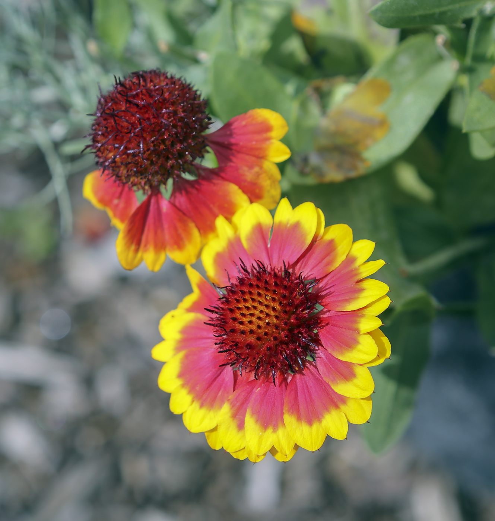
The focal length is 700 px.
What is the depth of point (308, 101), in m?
0.21
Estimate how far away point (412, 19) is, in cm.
17.1
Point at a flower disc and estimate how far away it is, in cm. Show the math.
Position in the image: (149, 128)
Opposite edges: (105, 172), (191, 87)
Apparent span = sqrt((191 - 105)**2 + (172 - 87)**2) = 121 px
Physical span ~ 3.1 cm
Distance from the camera = focal length * physical span / apparent span = 700 * 3.1 / 121 = 17.9 cm
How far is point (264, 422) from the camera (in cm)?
16.2
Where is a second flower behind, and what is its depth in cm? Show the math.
Position in the image: (168, 157)
Opposite edges: (85, 179), (288, 152)
Apparent span = sqrt((288 - 85)**2 + (179 - 152)**2) = 205 px
Physical span ~ 5.3 cm
Distance from the camera = focal length * physical span / apparent span = 700 * 5.3 / 205 = 18.1 cm
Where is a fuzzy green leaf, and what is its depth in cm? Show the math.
Position in the image: (397, 380)
Opposite edges: (377, 451), (417, 309)
Apparent span = sqrt((417 - 377)**2 + (451 - 309)**2) = 148 px
Physical span ~ 4.4 cm
Distance from the camera = focal length * physical span / apparent span = 700 * 4.4 / 148 = 20.8 cm
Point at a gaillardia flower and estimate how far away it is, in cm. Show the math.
Position in the image: (275, 334)
Opposite edges: (234, 455), (319, 209)
Apparent span = sqrt((319 - 234)**2 + (455 - 209)**2) = 260 px
Physical span ~ 6.3 cm
Distance from the camera = focal length * physical span / apparent span = 700 * 6.3 / 260 = 17.0 cm
